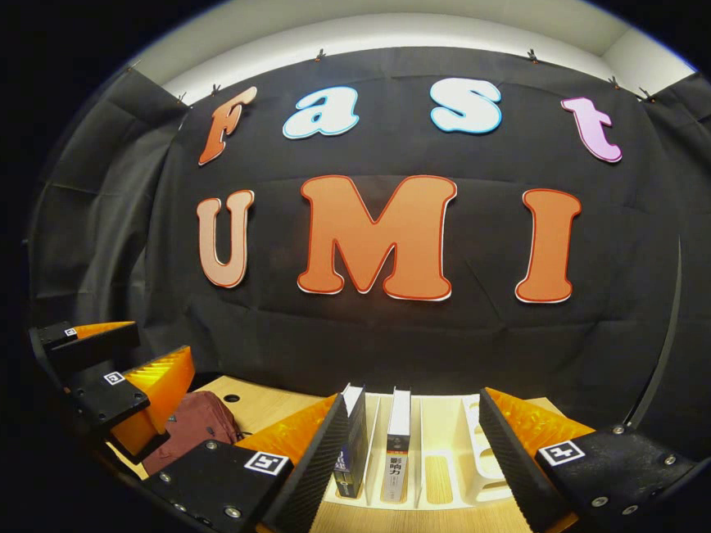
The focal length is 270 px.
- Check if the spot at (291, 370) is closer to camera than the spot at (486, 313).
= nope
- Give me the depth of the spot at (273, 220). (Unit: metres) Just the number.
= 0.628
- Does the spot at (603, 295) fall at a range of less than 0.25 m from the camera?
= nope
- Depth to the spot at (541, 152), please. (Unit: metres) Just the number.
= 0.462
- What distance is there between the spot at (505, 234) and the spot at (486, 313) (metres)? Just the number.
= 0.204
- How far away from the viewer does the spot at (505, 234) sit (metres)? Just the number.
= 0.496
